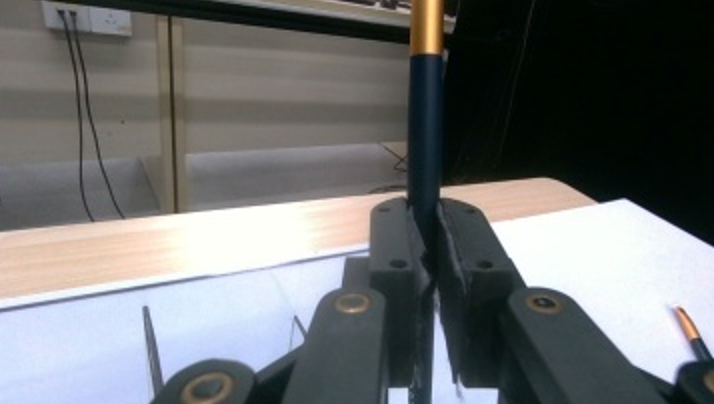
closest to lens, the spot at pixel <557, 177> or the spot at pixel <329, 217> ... spot at pixel <329, 217>
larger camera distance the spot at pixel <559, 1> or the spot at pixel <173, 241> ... spot at pixel <559, 1>
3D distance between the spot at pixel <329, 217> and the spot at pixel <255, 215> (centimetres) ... 6
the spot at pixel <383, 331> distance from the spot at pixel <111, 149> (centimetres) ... 138
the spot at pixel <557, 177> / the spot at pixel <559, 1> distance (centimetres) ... 53
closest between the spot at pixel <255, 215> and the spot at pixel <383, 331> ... spot at pixel <383, 331>
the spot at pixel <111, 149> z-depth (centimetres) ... 125
